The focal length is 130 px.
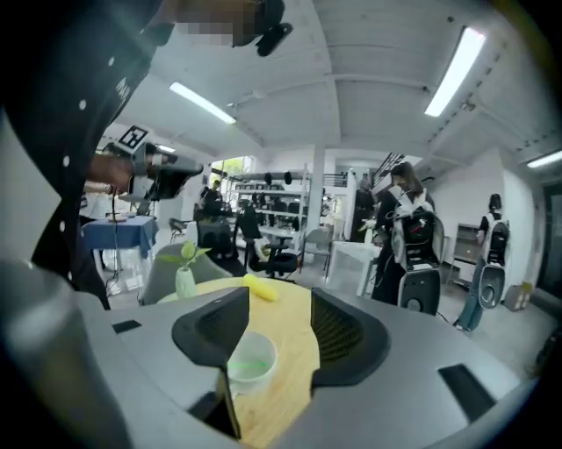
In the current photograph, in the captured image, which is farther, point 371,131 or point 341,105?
point 371,131

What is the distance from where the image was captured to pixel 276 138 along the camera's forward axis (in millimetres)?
3253

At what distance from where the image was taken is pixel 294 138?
304.8 centimetres

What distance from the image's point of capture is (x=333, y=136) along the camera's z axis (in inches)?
102.69

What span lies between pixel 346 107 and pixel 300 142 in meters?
1.342

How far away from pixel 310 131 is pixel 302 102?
0.889 metres

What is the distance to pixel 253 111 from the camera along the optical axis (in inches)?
93.59

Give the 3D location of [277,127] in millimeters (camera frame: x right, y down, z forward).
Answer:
(-57, -2408, 2991)

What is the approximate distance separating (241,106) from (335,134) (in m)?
2.100

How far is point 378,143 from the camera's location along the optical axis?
2.290 meters

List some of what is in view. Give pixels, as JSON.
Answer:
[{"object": "star stick", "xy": [244, 365]}, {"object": "cup", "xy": [255, 382]}]

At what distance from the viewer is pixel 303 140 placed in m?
2.954

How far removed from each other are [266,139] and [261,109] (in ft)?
3.582

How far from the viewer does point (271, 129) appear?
10.165ft

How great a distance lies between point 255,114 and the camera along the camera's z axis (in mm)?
2472

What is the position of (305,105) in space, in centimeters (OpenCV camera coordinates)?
(50.0, -224.7, 207.1)
